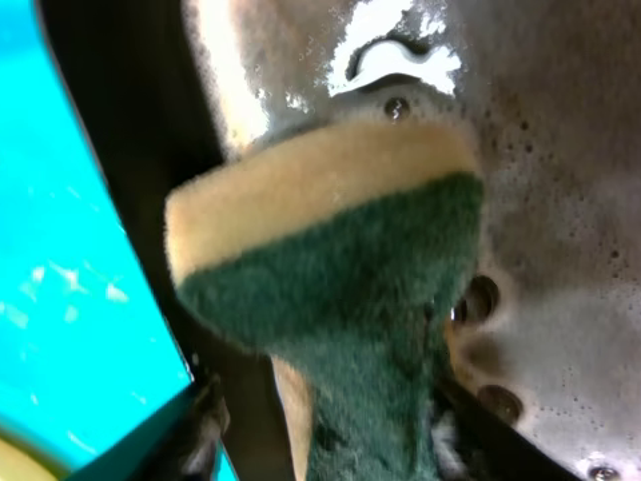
- How far is the surface at (606,373) from where the picture was taken, in cm? Leave out the unit.
= 9.8
- how about the surface at (318,128), is it farther than 7cm from the camera
Answer yes or no.
= Yes.
- Estimate how far from the lens the surface at (545,140) is. Use cm. Leave out the unit.
= 7.8
